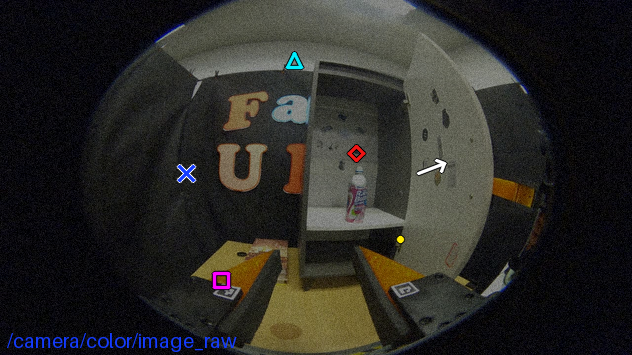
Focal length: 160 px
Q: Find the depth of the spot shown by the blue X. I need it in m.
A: 0.797
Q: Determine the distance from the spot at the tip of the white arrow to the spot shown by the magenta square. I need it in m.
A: 0.498
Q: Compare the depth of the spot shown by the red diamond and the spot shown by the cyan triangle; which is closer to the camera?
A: spot shown by the red diamond
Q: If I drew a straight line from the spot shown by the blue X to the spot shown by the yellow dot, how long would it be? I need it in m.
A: 1.264
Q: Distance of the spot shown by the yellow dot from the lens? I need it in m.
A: 0.494
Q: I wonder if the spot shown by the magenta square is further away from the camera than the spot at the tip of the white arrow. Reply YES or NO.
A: NO
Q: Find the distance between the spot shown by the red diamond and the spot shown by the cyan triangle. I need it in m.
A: 0.996
